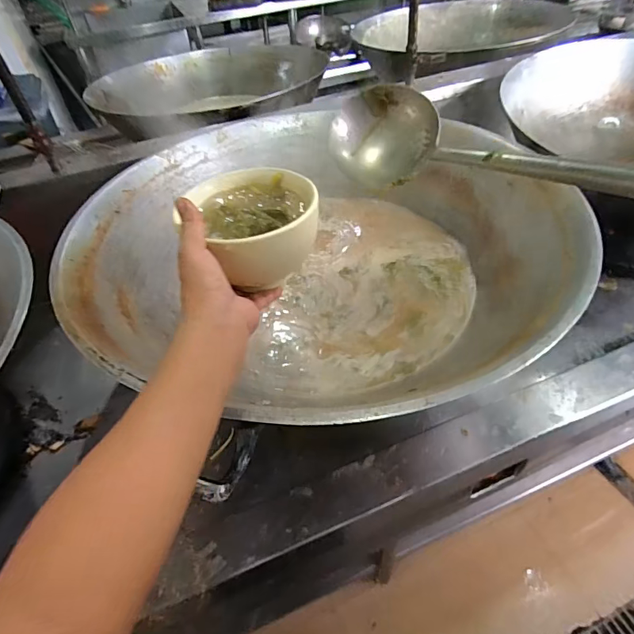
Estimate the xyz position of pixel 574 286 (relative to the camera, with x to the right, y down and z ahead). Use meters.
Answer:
(0.307, -0.037, 0.521)

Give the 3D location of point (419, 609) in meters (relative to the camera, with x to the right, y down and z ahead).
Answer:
(0.265, 0.759, 1.132)

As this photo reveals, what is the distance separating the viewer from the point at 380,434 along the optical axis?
0.687 meters

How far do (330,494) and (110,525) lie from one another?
393mm

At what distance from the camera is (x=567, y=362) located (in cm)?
75.0

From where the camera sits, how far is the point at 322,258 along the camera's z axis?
809 millimetres

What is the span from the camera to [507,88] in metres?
1.096

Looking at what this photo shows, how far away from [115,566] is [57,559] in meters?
0.031

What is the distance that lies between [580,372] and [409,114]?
1.685ft

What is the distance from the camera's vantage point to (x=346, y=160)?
19.84 inches

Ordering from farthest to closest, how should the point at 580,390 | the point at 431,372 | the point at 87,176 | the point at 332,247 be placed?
the point at 87,176 → the point at 332,247 → the point at 580,390 → the point at 431,372

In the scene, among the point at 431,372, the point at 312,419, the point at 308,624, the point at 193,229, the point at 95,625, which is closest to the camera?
the point at 95,625

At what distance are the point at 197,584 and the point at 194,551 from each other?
0.131ft

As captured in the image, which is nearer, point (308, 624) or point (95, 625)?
point (95, 625)

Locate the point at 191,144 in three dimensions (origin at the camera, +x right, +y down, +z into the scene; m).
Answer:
(-0.256, -0.351, 0.886)

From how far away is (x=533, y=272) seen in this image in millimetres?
630

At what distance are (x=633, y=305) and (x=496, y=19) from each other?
143.8cm

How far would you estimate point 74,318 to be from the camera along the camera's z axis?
20.81 inches

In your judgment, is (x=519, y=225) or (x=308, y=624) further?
(x=308, y=624)

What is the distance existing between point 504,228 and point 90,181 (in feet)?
2.729

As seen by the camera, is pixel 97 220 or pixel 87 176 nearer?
pixel 97 220

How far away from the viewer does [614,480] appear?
137.2 cm

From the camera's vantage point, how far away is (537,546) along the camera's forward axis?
1.253 meters
